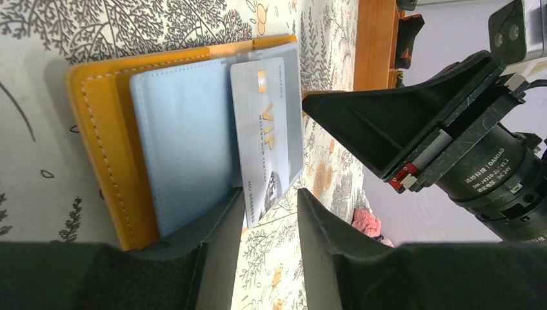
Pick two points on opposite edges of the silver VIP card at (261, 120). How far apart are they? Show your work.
Actual size ≈ 8.5 cm
Endpoints: (256, 60), (270, 208)
Apparent size = sqrt((270 - 256)^2 + (208 - 60)^2) = 149 px
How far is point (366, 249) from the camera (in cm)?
7.0
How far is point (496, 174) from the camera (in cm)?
17.6
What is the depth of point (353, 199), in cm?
55.4
